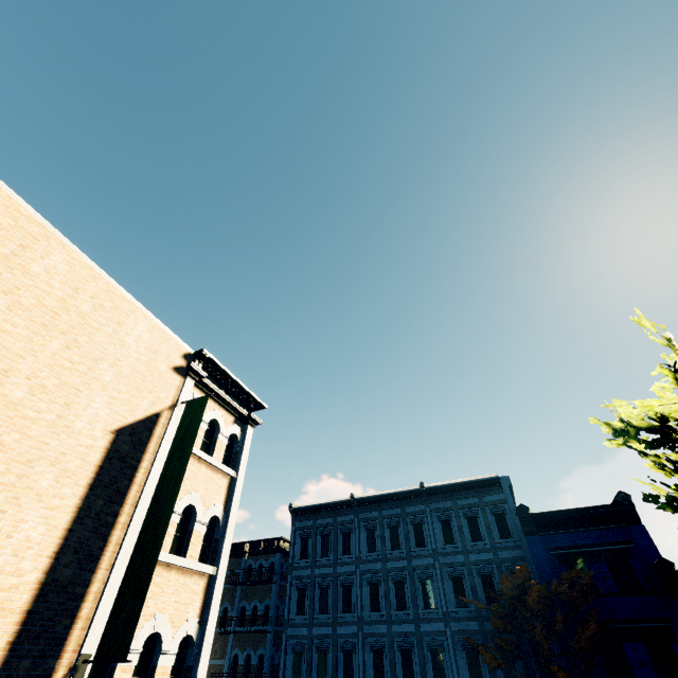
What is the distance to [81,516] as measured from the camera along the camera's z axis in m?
6.35

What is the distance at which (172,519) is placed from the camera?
8.15m

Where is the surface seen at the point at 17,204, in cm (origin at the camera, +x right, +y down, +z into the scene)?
(-652, -272, 688)

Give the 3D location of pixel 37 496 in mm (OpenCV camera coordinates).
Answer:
(-5185, 2706, 5832)

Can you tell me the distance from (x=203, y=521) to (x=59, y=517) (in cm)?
364

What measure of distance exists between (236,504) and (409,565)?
50.7 feet

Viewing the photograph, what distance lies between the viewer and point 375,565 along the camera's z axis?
21344 mm

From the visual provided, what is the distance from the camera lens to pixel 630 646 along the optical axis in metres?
15.0

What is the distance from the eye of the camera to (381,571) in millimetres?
20953

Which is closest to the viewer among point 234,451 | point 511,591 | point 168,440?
point 168,440

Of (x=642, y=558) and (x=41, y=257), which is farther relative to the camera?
(x=642, y=558)

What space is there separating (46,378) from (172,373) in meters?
3.05

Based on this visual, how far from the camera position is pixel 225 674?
853 inches

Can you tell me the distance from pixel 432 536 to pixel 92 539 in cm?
1984

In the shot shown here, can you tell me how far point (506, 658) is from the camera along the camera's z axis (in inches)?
571

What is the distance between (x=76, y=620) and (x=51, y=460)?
9.04ft

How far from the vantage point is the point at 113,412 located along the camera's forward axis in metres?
7.50

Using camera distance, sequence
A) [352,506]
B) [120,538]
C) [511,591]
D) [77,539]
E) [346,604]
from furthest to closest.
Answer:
[352,506] > [346,604] > [511,591] > [120,538] > [77,539]

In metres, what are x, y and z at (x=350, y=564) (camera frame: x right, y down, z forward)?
(0.72, 14.57, 21.94)

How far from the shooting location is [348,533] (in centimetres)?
2338

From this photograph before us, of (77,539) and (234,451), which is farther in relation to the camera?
(234,451)

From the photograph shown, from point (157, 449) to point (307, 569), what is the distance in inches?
769

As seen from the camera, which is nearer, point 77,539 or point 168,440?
point 77,539
